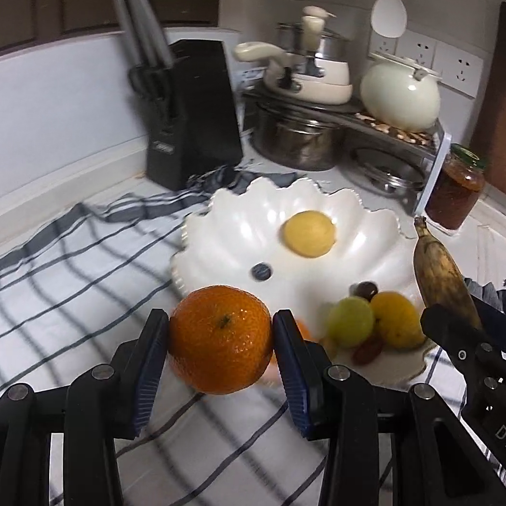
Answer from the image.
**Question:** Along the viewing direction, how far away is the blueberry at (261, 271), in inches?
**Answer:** 12.5 inches

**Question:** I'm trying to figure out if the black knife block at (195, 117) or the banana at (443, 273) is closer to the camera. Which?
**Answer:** The banana

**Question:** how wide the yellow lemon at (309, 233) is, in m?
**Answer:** 0.061 metres

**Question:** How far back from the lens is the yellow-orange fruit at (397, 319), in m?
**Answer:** 0.233 metres

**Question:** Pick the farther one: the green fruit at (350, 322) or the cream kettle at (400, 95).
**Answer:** The cream kettle

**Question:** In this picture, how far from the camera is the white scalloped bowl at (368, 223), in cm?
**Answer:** 35.0 centimetres

